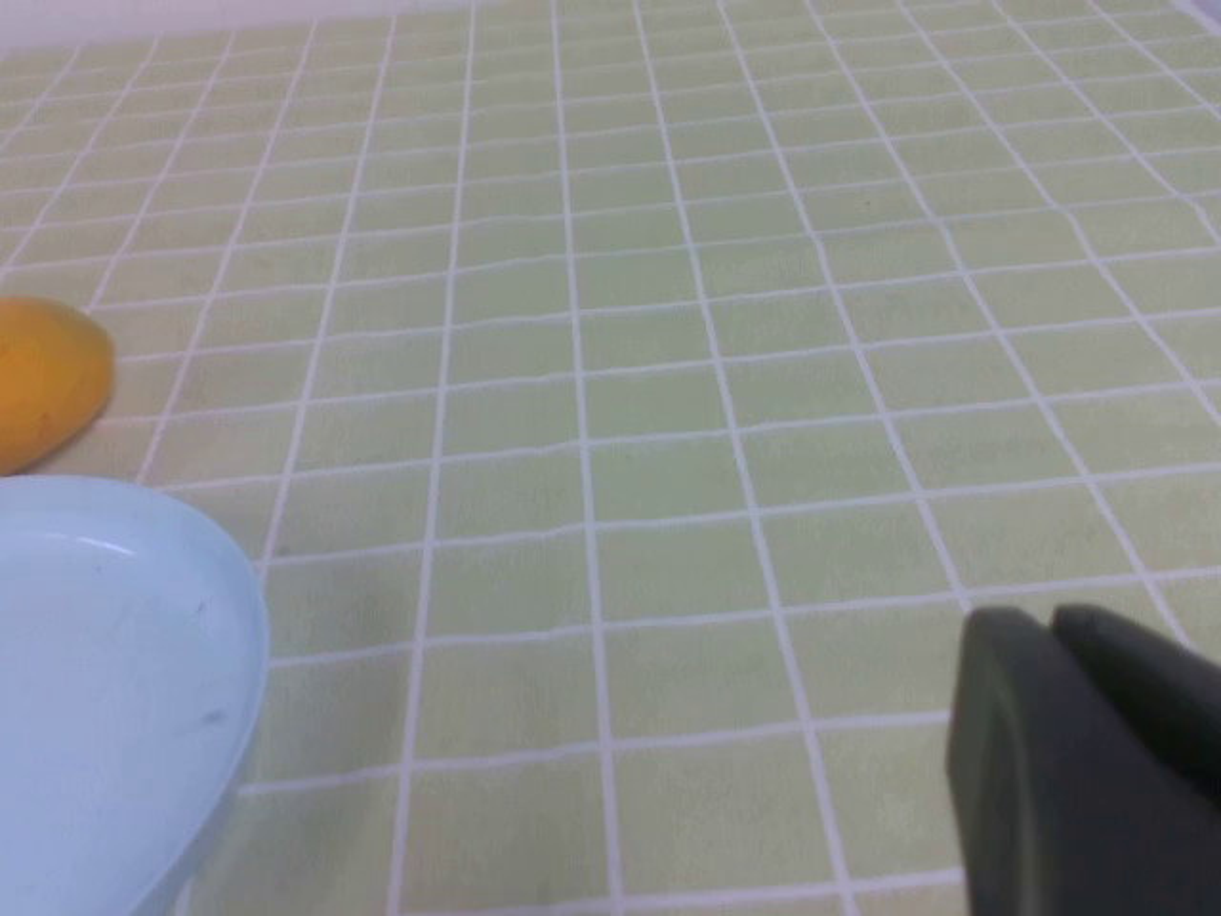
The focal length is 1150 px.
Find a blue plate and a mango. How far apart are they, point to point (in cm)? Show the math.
Blue plate: at (94, 670), depth: about 31.7 cm
Mango: at (42, 382), depth: about 38.2 cm
Gap across the image: about 9.5 cm
Depth gap = 38.2 - 31.7 = 6.5 cm
Total distance = sqrt(gap across the image^2 + depth gap^2) = sqrt(9.5^2 + 6.5^2) = 11.5 cm
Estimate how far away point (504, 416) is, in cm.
40.3
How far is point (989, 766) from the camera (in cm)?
8.9
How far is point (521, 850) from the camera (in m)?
0.274
